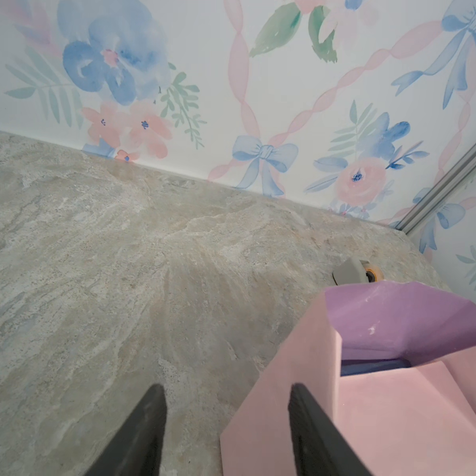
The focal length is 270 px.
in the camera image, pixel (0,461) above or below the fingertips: below
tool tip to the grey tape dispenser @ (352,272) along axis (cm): 31
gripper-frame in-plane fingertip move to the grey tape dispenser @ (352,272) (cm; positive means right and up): (+20, -15)
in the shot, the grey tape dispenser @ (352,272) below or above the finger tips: above
